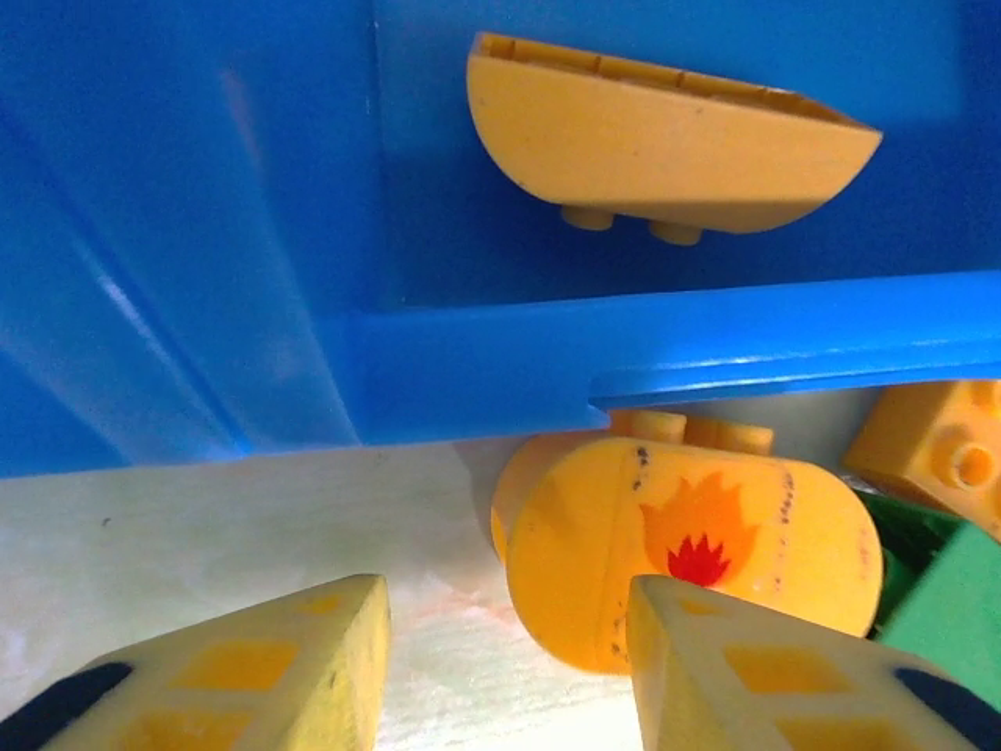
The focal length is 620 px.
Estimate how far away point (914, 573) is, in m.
0.11
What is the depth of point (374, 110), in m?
0.12
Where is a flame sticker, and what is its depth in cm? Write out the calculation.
Location: (688, 548)
Endpoints: (678, 489), (723, 582)
Span in pixels = √((723 - 678)² + (582 - 489)²) = 103 px
Real span ≈ 1.7 cm
Depth = focal length × real span / span in pixels = 620 × 1.7 / 103 = 10.2 cm
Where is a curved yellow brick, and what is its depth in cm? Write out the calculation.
Location: (673, 147)
Endpoints: (472, 117), (840, 190)
Span in pixels = √((840 - 472)² + (190 - 117)²) = 375 px
Real span ≈ 5.9 cm
Depth = focal length × real span / span in pixels = 620 × 5.9 / 375 = 9.8 cm
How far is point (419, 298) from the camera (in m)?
0.12
